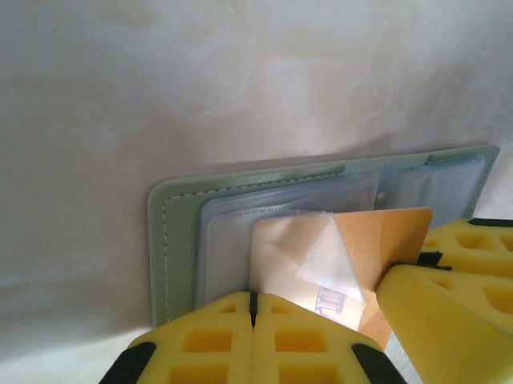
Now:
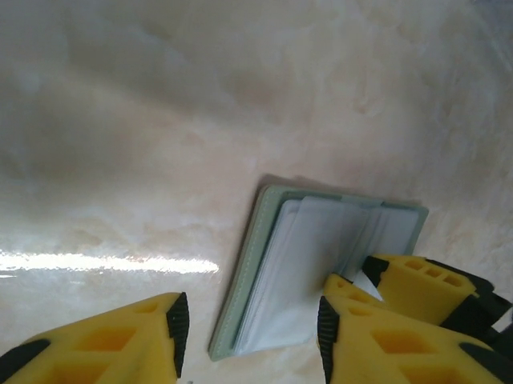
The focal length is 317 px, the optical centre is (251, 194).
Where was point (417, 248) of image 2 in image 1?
[477, 205]
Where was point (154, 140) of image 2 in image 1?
out of view
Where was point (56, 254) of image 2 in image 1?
out of view
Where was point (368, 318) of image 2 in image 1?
on the gripper
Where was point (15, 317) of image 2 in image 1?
out of view
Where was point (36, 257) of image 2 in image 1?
out of view
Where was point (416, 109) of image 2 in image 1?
out of view
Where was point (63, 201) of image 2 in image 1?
out of view
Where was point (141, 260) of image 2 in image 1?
out of view
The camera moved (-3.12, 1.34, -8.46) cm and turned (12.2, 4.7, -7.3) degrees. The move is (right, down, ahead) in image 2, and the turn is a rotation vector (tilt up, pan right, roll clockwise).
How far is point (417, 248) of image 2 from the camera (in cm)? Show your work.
Match in image 1: (477, 205)
Lens distortion: small
With the camera's turn undone = (477, 205) rotated by (-12.2, -4.7, 7.3) degrees = (440, 299)
Parallax in y = 299 - 248 = 51 px
Pixels from centre = 299 - 194 = 105 px
Depth = (focal length * move down - pixels from centre * move ahead) / parallax = (317 * 1.34 - 105 * (-8.46)) / 51 = (424.78 - (-888.3)) / 51 = 1313.08 / 51 = 25.7 cm
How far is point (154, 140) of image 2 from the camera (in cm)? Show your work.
Match in image 1: out of view, so can't triangulate
Depth ~ 11.7 cm
